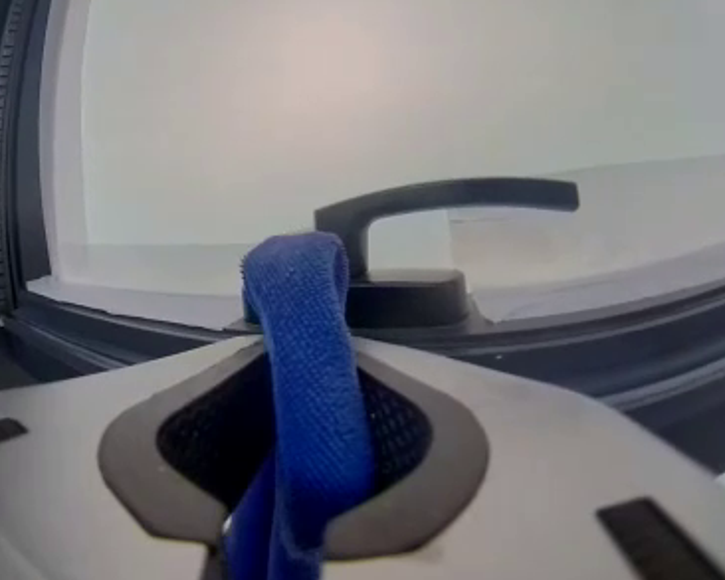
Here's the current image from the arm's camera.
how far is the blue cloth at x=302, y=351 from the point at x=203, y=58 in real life 22.9cm.
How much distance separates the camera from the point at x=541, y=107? 13.3cm.
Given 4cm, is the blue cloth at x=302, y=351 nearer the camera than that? No.
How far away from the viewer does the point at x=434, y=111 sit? 14.5cm.
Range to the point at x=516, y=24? 11.9cm.
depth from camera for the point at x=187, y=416 6.8cm.
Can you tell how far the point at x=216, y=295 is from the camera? 20.9cm.
